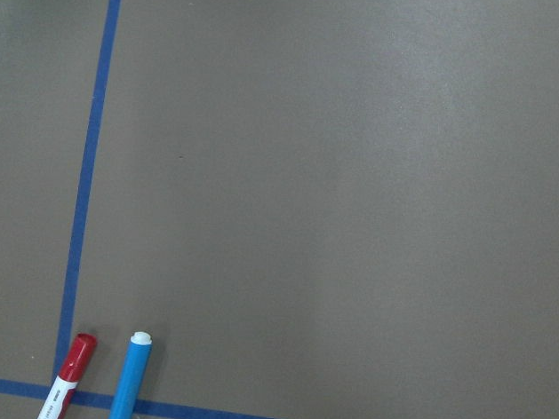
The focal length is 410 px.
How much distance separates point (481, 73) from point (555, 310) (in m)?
0.18

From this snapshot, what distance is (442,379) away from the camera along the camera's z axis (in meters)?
0.28

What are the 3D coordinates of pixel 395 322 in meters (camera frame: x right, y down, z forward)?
(0.082, 0.080, 0.288)

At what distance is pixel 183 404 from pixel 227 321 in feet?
0.22

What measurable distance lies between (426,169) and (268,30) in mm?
163

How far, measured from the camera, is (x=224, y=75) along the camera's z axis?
12.70 inches

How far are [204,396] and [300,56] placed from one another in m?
0.26

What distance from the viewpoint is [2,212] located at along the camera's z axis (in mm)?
325

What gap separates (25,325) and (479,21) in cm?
41.6

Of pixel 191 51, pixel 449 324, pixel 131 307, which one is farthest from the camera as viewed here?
pixel 191 51

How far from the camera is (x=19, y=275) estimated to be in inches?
12.52

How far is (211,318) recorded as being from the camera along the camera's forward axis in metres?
0.30

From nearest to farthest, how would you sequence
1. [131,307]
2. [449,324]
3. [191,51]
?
[449,324] < [131,307] < [191,51]

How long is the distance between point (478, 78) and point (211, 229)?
0.23 m

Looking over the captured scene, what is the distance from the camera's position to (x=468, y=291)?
0.940ft

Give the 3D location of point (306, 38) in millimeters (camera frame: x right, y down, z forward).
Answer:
(21, -134, 320)

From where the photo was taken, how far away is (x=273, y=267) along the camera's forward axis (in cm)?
30.1

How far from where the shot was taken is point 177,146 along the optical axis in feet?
1.05

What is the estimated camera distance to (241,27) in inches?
12.84

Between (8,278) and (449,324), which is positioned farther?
(8,278)

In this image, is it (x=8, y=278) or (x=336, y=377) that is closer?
(x=336, y=377)

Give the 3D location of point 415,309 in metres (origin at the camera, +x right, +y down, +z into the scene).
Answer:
(0.096, 0.070, 0.288)

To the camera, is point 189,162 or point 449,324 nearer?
point 449,324
